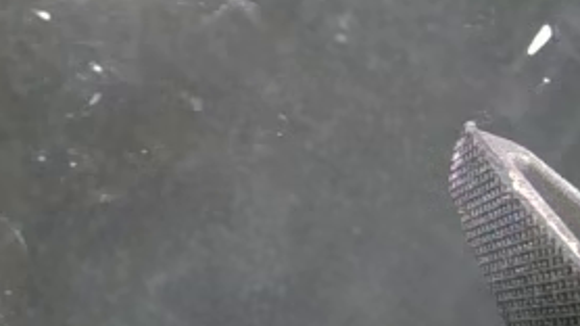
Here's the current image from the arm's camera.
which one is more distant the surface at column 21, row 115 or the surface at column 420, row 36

The surface at column 420, row 36

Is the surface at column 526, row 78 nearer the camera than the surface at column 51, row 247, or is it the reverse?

The surface at column 51, row 247

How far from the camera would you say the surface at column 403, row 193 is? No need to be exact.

0.34 metres

